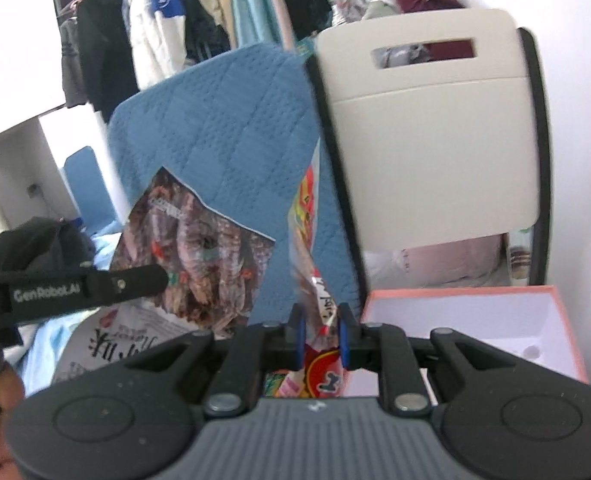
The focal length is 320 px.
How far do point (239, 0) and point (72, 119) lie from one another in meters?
1.78

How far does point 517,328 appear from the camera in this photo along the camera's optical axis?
1.365 ft

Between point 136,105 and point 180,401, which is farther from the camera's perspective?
point 136,105

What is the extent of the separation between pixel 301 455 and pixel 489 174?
0.44 m

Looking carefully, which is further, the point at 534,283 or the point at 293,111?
the point at 534,283

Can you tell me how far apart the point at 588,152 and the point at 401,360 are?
64.2 centimetres

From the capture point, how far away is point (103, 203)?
6.297 feet

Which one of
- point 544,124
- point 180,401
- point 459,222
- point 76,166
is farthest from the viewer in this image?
point 76,166

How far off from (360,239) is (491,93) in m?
0.28

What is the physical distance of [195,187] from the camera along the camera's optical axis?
0.45 metres

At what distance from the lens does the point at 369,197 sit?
1.426ft

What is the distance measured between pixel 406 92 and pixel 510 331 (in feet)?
1.33

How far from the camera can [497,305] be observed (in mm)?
413

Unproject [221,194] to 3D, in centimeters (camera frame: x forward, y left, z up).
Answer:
(43.9, 10.4, 6.3)

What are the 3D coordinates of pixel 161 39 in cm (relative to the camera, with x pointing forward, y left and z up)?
(100.3, 54.4, 78.0)

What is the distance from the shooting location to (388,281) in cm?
120.4

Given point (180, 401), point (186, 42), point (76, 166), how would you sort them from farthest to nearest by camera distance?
1. point (76, 166)
2. point (186, 42)
3. point (180, 401)

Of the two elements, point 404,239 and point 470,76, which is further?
point 404,239

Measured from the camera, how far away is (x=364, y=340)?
95 mm

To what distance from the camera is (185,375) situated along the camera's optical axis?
2.65 inches

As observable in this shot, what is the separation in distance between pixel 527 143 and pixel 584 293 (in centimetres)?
42.5

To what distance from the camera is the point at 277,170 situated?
0.40 m

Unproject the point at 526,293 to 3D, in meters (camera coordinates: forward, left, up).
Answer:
(0.383, -0.342, -0.081)
